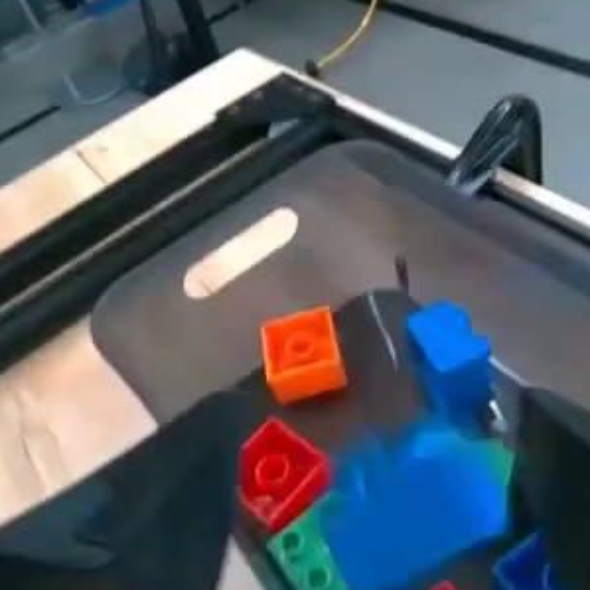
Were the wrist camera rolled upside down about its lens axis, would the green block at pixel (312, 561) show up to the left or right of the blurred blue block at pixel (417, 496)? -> right
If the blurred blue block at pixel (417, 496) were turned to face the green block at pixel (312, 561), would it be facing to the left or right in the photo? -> left
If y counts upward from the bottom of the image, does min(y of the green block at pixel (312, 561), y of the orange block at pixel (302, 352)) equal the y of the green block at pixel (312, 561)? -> yes
